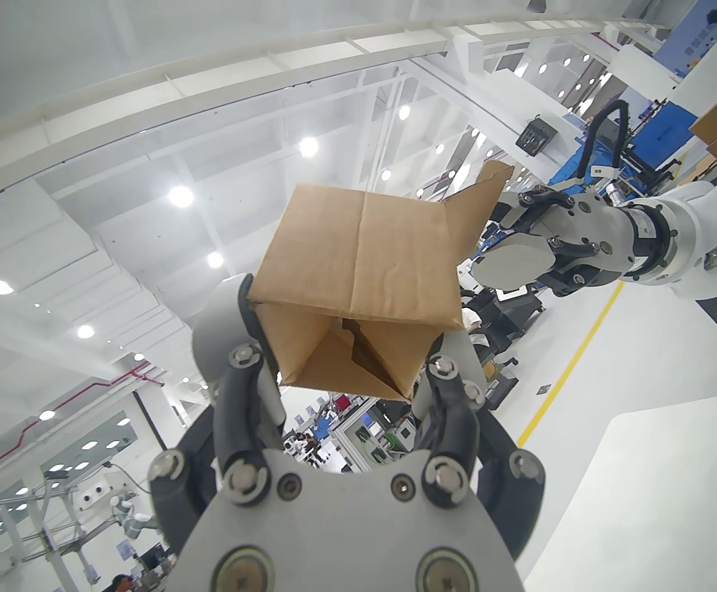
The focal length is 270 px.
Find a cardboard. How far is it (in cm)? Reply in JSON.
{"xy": [354, 290], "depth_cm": 10.6}
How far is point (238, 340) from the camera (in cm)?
9.2
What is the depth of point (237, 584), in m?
0.047
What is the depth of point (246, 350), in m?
0.090
